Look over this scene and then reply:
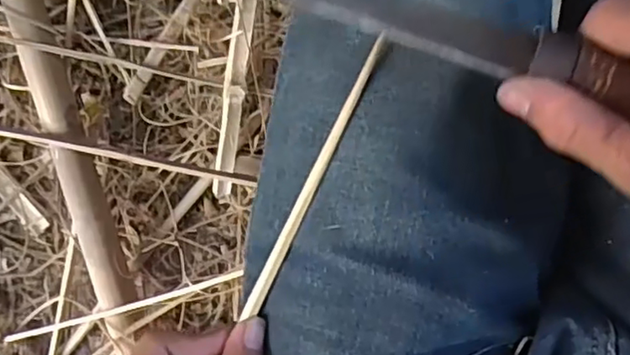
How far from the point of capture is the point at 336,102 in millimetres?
306

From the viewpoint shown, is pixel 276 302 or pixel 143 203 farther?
pixel 143 203

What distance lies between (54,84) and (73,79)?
6.1cm

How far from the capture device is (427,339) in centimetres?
28.0

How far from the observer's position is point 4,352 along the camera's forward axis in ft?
2.152

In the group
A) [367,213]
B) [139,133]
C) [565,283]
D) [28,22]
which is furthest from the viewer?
[139,133]

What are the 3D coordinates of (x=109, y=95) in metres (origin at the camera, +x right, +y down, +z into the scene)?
(-0.214, -0.085, 0.647)

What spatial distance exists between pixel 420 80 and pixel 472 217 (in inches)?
2.76

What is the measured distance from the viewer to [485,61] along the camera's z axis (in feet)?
0.862

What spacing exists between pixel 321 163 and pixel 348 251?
0.046m

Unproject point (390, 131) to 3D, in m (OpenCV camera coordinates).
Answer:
(0.036, -0.022, 0.296)

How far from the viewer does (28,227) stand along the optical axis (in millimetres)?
652

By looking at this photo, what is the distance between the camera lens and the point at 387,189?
29.2cm

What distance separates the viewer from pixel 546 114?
252 mm

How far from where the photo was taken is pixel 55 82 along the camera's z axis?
1.909ft

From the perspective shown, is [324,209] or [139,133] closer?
[324,209]

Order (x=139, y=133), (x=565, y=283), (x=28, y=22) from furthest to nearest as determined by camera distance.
(x=139, y=133) > (x=28, y=22) > (x=565, y=283)

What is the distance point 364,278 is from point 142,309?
14.90 inches

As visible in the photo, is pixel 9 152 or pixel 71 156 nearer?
pixel 71 156

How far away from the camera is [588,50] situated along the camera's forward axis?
0.850 ft

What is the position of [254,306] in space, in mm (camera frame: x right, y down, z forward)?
(-31, 67, 321)

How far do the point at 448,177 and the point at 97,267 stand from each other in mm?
417

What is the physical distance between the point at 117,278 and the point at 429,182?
1.339ft
